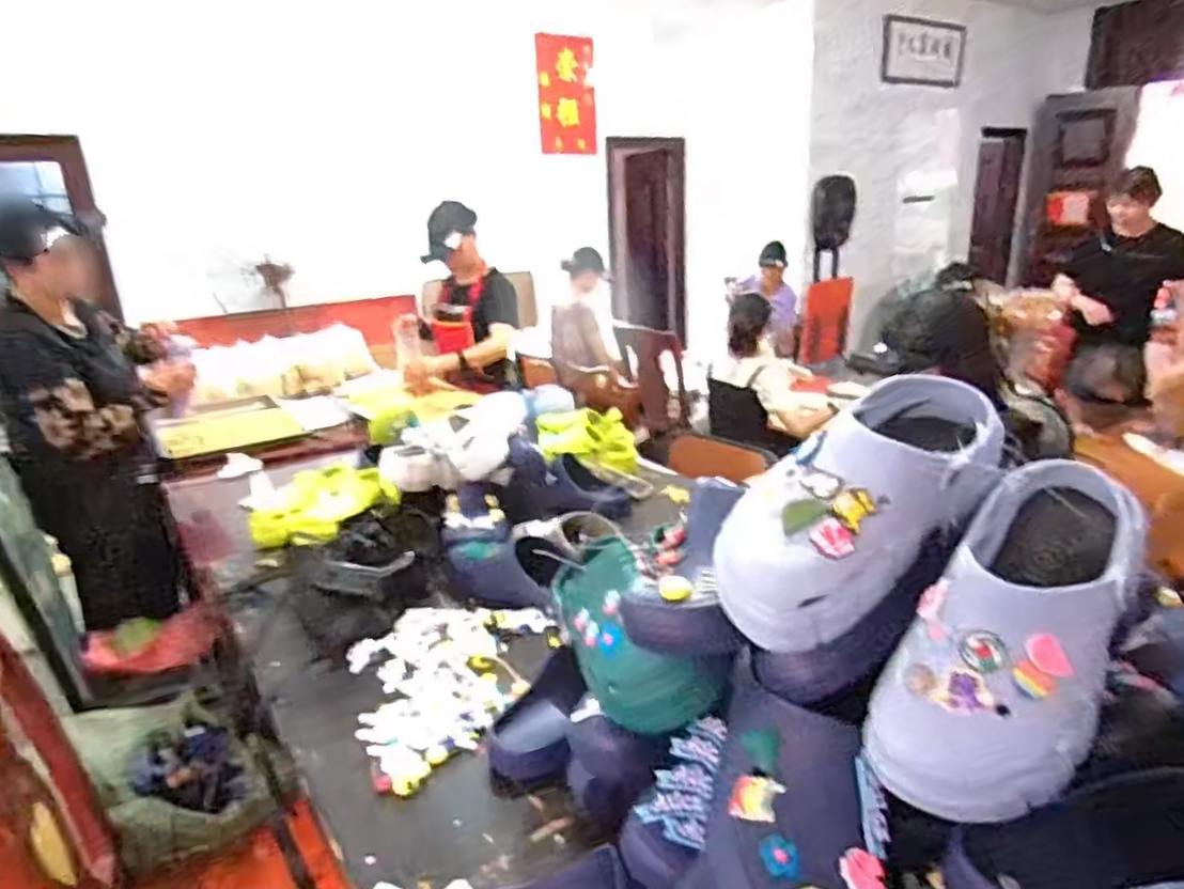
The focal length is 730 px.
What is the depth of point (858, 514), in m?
0.48
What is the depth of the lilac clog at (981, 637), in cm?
47.8
